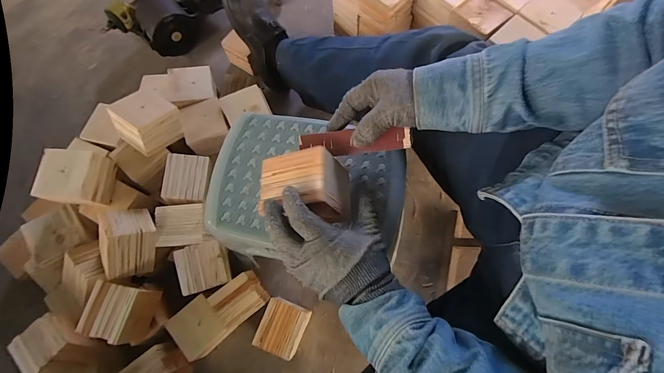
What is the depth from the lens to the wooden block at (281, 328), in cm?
70.6
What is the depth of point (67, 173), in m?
0.62
